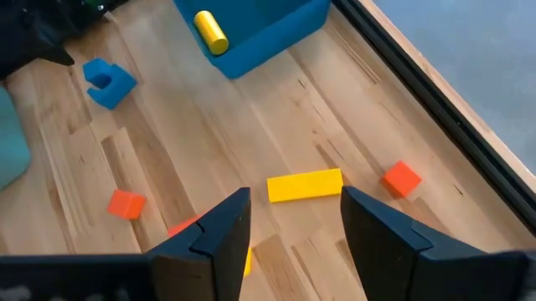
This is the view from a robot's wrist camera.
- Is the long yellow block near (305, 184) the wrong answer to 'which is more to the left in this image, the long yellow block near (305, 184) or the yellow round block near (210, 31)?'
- yes
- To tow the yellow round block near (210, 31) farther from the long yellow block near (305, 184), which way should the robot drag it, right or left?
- left
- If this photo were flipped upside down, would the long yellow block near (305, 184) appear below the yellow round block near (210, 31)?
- no
